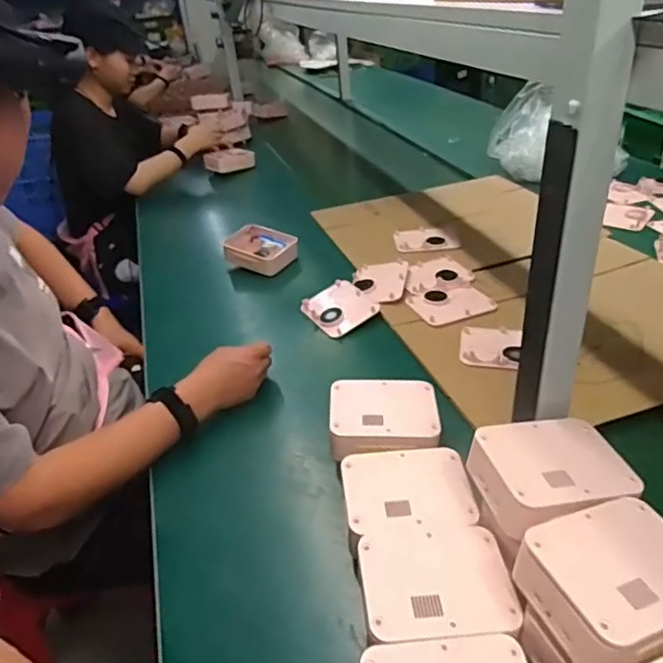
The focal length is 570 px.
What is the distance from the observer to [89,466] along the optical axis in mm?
659

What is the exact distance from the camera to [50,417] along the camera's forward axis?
709mm

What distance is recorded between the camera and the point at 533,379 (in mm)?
563

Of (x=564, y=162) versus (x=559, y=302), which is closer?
(x=564, y=162)

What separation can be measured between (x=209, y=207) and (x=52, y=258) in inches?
28.17

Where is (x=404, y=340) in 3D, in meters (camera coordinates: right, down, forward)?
(0.111, 0.014, 0.867)

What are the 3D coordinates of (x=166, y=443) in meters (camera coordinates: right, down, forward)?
(-0.204, 0.139, 0.716)

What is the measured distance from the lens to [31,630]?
3.221ft

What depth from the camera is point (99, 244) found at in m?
1.670

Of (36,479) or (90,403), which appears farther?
(90,403)

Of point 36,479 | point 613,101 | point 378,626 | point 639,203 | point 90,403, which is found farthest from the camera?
point 639,203

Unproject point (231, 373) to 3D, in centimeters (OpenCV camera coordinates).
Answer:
(-13.2, 5.5, 76.2)

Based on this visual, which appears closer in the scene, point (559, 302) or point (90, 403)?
point (559, 302)

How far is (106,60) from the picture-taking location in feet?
4.847

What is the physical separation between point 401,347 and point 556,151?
0.452 meters

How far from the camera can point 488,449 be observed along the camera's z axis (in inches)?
20.71

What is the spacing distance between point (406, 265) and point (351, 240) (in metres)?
0.164

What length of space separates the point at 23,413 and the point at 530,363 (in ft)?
1.834

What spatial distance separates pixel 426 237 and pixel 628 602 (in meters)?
0.820

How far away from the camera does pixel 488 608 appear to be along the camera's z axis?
47.5cm

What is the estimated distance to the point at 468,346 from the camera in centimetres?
82.1

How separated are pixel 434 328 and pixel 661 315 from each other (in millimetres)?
336

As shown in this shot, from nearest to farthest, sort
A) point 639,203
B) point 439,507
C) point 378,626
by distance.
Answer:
point 378,626 < point 439,507 < point 639,203
